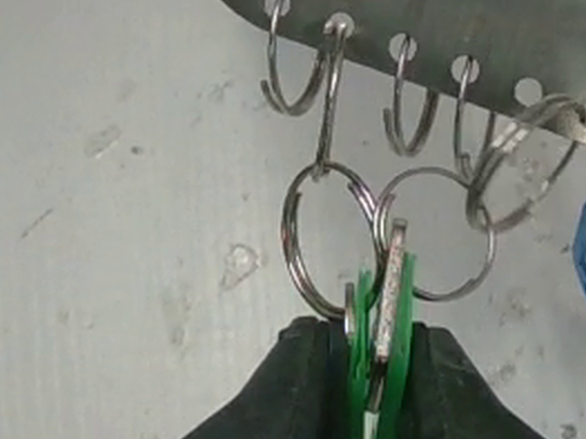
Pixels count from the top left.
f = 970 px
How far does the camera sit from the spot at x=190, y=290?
about 26.3 cm
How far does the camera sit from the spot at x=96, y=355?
about 26.4 cm
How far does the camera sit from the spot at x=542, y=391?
about 22.7 cm
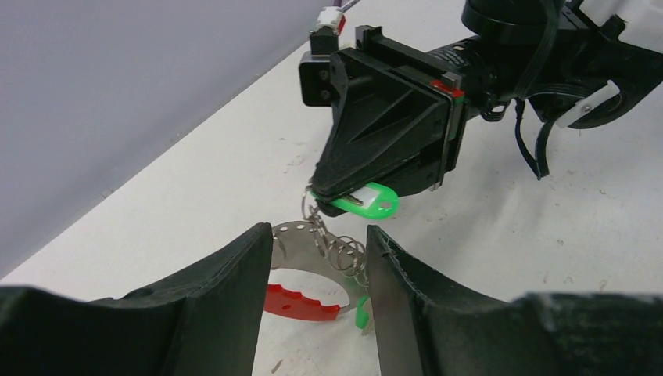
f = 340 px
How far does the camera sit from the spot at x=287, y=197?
about 40.7 cm
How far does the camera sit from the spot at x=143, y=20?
about 46.5 cm
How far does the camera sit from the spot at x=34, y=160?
about 42.9 cm
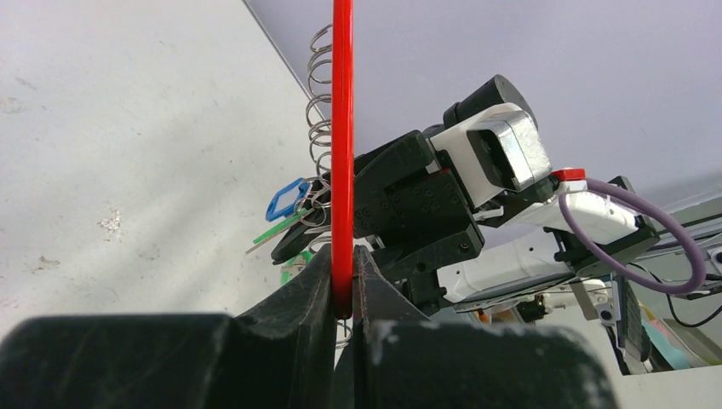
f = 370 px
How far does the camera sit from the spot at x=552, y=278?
about 54.9 cm
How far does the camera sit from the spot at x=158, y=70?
about 51.0 cm
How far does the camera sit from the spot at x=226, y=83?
about 61.3 cm
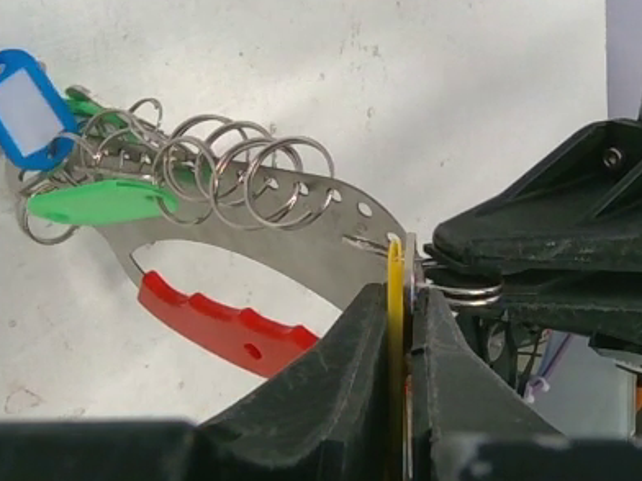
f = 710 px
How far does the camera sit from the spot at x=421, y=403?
about 8.6 cm
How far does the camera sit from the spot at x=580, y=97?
about 65.0 cm
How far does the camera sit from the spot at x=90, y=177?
about 22.2 cm
